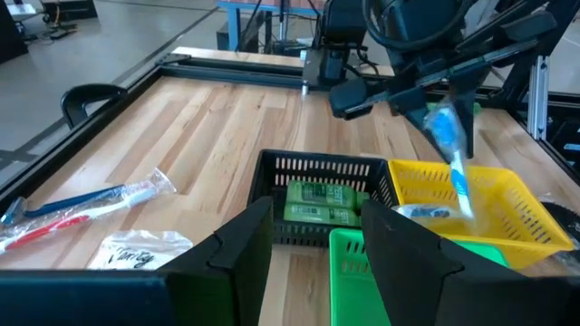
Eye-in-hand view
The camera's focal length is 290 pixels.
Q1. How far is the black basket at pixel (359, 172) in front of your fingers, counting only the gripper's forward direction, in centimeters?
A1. 24.3 centimeters.

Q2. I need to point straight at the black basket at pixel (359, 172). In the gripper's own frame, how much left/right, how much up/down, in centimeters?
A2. You'd move 7.3 centimeters right and 7.7 centimeters down.

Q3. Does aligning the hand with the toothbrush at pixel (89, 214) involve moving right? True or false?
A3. false

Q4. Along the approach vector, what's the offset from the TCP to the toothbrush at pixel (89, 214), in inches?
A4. It's 7.4 inches.

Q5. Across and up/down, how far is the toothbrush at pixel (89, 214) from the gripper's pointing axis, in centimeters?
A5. It's 23.6 centimeters left and 10.6 centimeters down.

